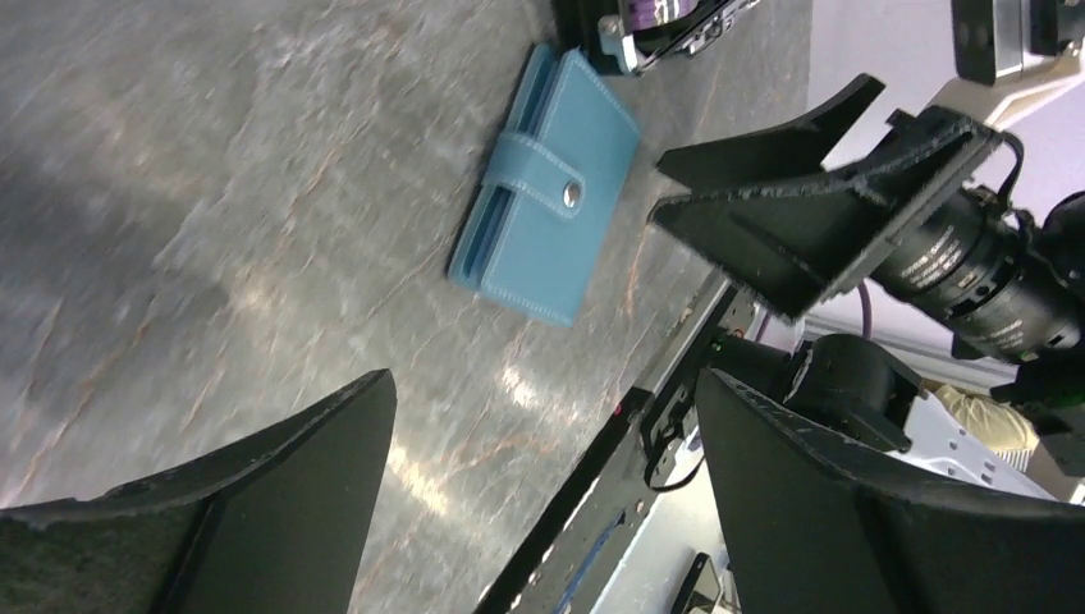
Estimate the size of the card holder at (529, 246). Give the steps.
True size ~ 10.4 cm
Edge pixels: (507, 306), (594, 74)
Apparent size = sqrt((594 - 507)**2 + (306 - 74)**2) = 248 px
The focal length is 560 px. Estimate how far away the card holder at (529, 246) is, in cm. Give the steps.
Depth = focal length * true size / apparent size = 560 * 10.4 / 248 = 23.5 cm
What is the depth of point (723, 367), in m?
0.445
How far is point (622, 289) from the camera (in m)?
0.339
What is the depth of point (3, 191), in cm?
11.5
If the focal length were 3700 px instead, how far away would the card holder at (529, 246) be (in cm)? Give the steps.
Depth = focal length * true size / apparent size = 3700 * 10.4 / 248 = 155.2 cm
